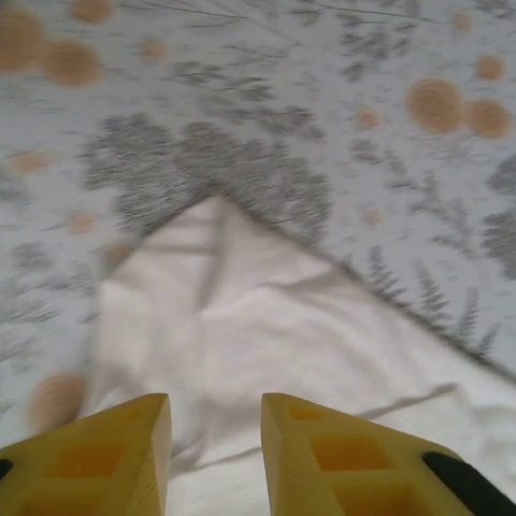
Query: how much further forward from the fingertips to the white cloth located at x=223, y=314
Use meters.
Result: 0.14m
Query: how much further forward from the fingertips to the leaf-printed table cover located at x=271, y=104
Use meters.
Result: 0.22m
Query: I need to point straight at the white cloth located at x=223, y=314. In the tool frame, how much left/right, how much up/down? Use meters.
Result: 0.01m to the right, 0.07m down
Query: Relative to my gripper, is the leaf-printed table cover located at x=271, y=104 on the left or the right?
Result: right
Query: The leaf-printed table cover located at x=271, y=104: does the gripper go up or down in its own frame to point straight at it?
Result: up
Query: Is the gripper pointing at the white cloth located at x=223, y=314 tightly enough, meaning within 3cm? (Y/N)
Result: N
